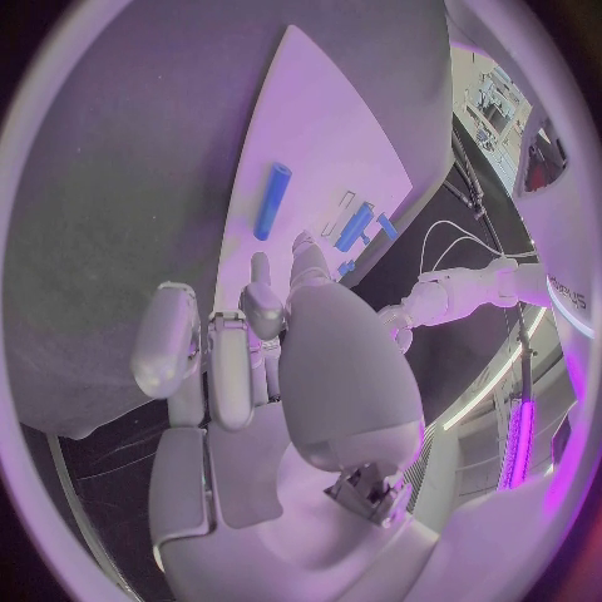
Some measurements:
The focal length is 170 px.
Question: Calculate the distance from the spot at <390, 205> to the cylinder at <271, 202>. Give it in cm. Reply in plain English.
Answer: ~29.8 cm

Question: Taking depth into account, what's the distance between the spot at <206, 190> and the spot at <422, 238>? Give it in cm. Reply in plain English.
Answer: Somewhere around 86.6 cm.

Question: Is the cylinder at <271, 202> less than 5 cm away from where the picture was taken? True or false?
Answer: False.

